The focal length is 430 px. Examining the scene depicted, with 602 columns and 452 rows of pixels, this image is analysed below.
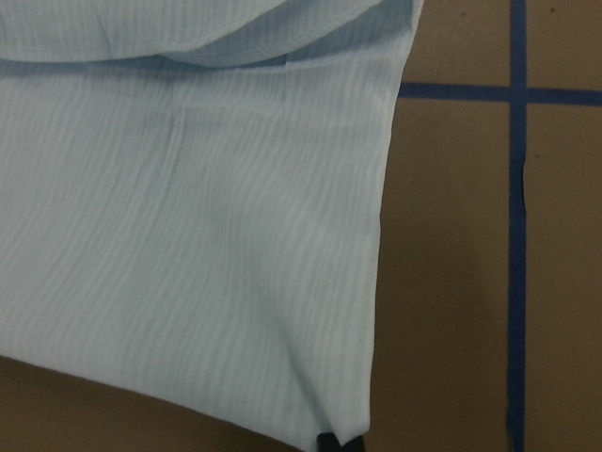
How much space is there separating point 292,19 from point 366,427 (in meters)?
0.210

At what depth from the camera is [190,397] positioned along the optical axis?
0.668 ft

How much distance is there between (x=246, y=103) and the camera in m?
0.256

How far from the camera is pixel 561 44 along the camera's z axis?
0.870 feet

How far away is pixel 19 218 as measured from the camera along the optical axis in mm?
254

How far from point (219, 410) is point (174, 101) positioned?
0.176m

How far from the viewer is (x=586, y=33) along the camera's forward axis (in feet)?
0.871

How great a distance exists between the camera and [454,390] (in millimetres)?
241

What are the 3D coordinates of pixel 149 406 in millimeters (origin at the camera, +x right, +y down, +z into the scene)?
(-86, 102, 244)

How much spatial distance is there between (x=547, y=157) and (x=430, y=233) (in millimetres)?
83

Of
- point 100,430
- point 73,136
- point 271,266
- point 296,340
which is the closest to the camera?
point 296,340

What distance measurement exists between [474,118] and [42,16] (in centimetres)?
26.1

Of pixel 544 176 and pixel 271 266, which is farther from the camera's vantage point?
pixel 544 176

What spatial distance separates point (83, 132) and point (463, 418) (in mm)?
276

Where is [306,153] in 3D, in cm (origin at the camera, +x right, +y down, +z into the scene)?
(0.2, -4.0, 24.3)

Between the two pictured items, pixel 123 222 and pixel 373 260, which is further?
pixel 123 222

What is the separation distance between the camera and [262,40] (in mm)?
251

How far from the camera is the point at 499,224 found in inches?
9.92

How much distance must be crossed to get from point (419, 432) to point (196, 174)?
0.190 m

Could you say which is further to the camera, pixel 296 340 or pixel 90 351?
pixel 90 351

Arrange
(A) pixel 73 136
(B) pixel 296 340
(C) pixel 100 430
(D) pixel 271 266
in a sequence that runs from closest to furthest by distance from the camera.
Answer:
(B) pixel 296 340
(D) pixel 271 266
(C) pixel 100 430
(A) pixel 73 136

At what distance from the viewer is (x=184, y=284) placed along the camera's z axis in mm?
231

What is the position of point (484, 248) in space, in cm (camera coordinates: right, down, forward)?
(10.5, 1.3, 25.1)
